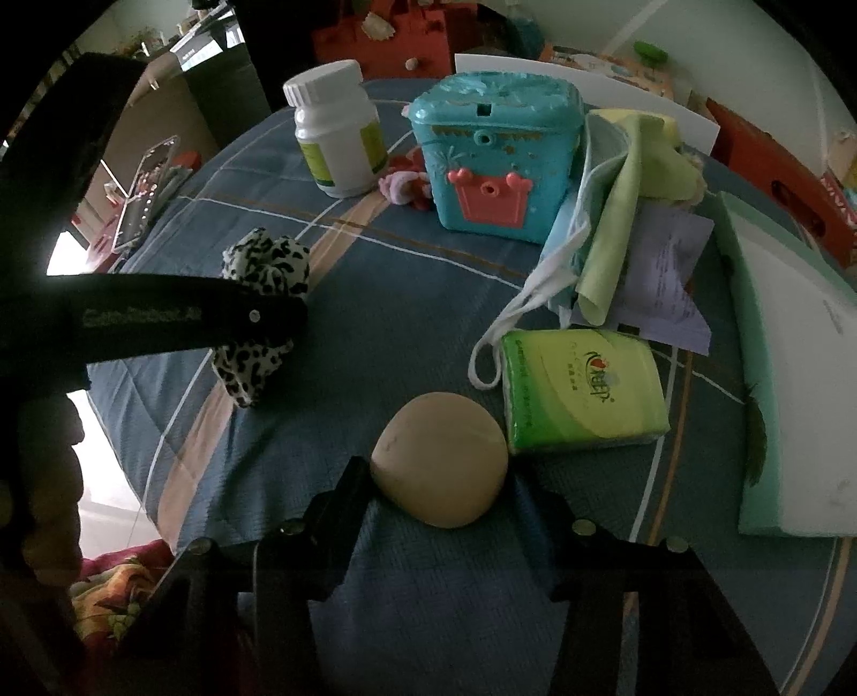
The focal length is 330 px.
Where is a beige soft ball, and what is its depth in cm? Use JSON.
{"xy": [442, 458], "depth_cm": 10.5}
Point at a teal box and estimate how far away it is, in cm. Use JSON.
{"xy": [498, 138], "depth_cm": 10.9}
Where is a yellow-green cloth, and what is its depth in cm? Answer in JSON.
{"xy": [656, 170], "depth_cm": 12.5}
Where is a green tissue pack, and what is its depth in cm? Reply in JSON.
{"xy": [576, 387], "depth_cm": 10.5}
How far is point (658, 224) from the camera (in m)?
0.11
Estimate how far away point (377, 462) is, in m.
0.11
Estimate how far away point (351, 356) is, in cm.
14.4
